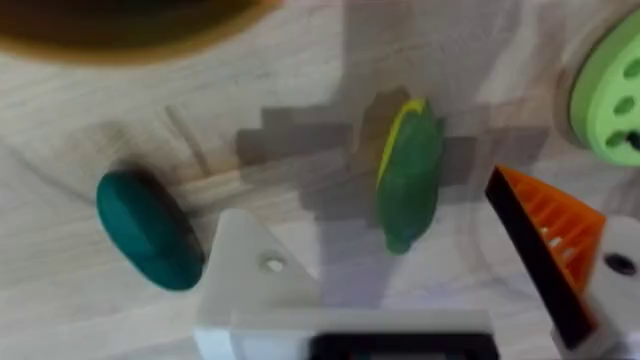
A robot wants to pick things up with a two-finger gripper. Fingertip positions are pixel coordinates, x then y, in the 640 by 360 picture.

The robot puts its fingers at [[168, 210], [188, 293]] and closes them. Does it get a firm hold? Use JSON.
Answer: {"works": false, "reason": "finger_hits_object"}

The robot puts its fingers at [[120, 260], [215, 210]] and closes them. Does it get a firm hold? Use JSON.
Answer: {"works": true}

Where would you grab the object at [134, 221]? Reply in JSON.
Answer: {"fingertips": [[95, 223], [212, 226]]}

